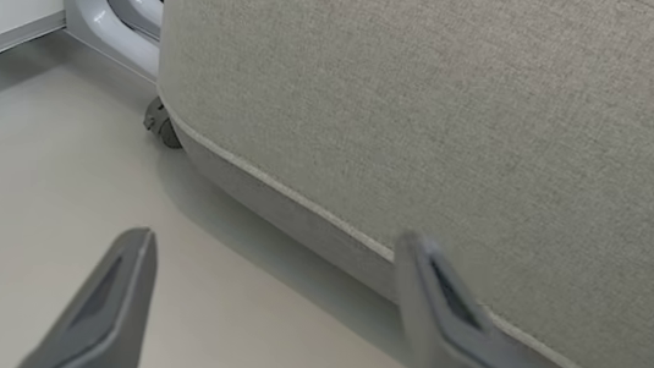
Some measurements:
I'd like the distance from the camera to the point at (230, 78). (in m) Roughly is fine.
0.44 m
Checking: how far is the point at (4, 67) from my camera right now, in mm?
661 mm
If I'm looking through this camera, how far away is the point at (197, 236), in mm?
555 mm
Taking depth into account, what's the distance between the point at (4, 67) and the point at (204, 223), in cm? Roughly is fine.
32 cm
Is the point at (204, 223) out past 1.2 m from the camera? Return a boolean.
false
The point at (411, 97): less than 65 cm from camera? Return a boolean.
true
